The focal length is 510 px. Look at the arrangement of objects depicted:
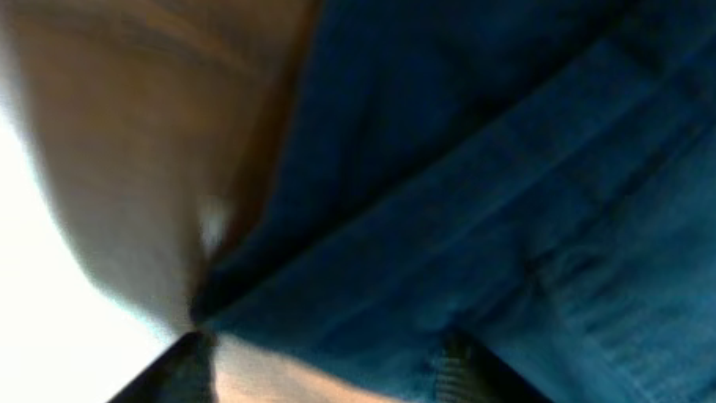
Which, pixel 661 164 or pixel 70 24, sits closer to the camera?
pixel 70 24

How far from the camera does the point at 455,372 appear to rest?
3.44 inches

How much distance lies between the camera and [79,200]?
0.246 feet

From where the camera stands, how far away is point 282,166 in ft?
0.259

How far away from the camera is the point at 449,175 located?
0.086m

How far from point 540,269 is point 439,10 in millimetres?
56

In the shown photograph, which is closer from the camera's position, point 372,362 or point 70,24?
point 70,24

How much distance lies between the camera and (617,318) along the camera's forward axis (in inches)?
4.55

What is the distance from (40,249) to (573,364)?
11.1cm

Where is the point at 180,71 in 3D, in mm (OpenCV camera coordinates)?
(-25, -18, 69)

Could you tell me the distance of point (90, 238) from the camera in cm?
7.9

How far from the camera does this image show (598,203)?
0.098 metres

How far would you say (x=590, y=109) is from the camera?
8.6 cm

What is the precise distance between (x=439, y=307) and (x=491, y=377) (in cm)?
2.7

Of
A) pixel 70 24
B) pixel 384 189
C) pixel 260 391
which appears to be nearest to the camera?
pixel 70 24

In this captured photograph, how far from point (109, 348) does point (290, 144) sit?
0.171 feet

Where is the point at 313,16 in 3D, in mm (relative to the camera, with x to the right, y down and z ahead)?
(-6, -25, 69)

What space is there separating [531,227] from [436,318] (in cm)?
2.5

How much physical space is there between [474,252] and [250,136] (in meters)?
0.047

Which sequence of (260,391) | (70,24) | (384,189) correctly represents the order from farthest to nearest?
(260,391), (384,189), (70,24)

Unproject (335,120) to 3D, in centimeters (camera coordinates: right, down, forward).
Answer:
(-0.3, -1.2, 7.7)

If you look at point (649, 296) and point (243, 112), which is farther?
point (649, 296)

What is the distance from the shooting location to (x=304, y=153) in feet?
0.257
